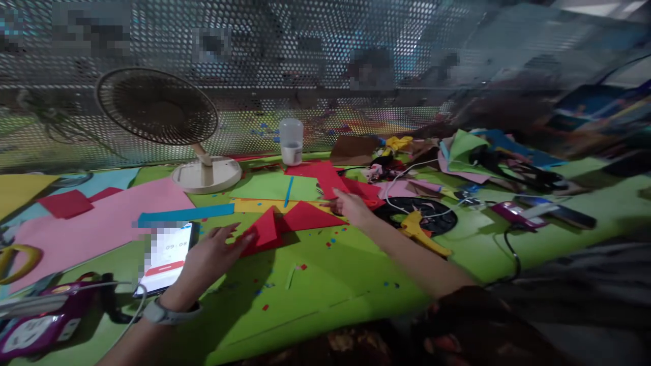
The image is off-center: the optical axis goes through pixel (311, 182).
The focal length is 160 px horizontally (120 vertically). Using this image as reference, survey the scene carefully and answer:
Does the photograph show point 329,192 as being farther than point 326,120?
No

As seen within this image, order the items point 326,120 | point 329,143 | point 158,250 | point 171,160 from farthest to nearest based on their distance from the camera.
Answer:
1. point 326,120
2. point 329,143
3. point 171,160
4. point 158,250

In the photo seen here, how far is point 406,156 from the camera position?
67.6 centimetres

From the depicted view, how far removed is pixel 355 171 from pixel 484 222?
1.300 feet

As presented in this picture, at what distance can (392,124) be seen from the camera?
0.872 m

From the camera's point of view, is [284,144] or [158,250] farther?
[284,144]

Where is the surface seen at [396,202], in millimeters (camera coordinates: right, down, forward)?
(249, 77, 473)

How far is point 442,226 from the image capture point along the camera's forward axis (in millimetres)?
418

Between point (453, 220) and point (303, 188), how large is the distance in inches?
16.87

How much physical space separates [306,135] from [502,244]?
2.585 feet

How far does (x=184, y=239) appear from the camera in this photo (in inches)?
13.86

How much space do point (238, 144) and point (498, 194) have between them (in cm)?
106.0

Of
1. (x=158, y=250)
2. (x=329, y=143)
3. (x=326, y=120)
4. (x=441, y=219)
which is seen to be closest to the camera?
(x=158, y=250)

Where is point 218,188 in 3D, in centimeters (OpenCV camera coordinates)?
(-26.7, 1.9, 45.9)

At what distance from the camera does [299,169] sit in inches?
21.78

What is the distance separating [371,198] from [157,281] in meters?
0.508

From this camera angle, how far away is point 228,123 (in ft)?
2.703

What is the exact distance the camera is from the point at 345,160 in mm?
624

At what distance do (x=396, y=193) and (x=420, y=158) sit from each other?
10.92 inches

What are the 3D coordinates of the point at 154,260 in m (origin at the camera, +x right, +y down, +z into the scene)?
(-0.312, 0.204, 0.317)

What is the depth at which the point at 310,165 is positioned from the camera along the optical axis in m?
0.574

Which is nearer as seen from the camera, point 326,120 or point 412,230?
point 412,230

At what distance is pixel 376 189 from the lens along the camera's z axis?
515mm
